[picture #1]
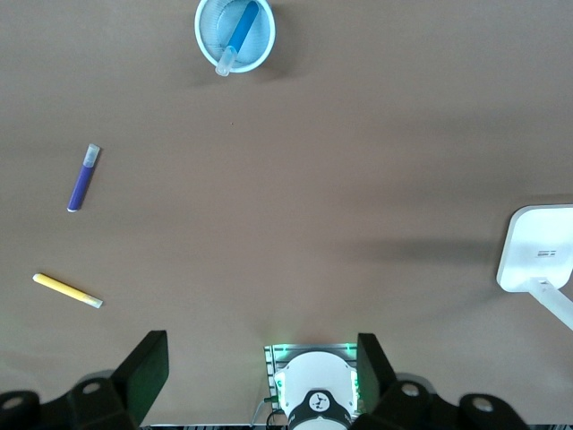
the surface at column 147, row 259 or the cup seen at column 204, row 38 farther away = The surface at column 147, row 259
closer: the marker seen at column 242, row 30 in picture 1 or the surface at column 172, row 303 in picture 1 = The marker seen at column 242, row 30 in picture 1
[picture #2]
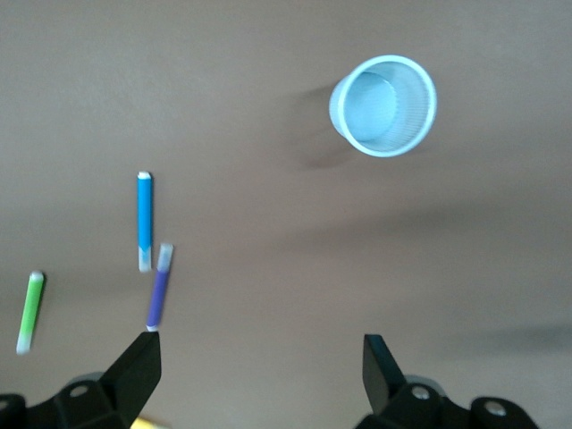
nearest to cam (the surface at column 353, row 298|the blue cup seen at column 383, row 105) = The blue cup seen at column 383, row 105
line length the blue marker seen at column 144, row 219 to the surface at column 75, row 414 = 374mm
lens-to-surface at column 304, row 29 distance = 387mm
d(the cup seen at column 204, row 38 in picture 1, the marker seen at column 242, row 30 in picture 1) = 55mm
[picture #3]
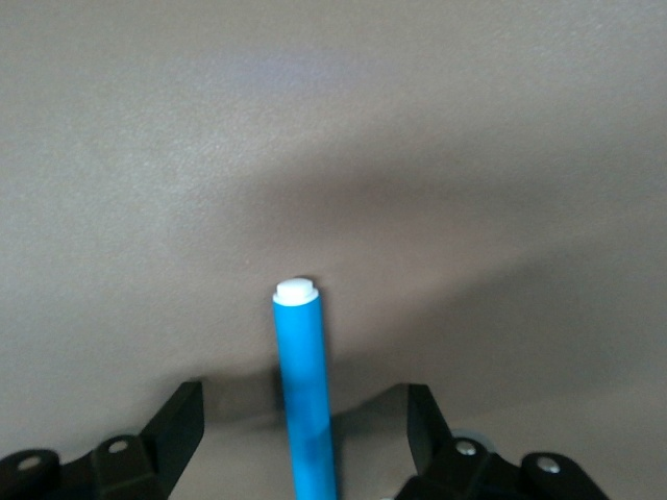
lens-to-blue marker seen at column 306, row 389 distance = 141mm
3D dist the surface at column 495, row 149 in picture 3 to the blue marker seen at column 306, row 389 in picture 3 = 105mm
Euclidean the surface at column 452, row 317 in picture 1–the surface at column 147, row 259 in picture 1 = 600mm
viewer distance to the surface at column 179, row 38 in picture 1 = 481mm
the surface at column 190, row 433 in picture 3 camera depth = 139mm
